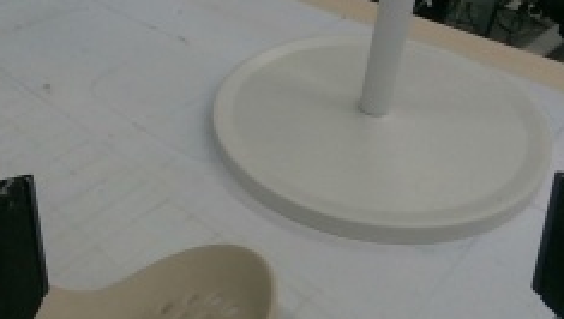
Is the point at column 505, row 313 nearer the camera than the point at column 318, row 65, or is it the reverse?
the point at column 505, row 313
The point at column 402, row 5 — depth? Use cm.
29.2 centimetres
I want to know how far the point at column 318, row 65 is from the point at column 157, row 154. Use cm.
13.7 centimetres
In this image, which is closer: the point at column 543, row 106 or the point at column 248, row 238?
the point at column 248, row 238
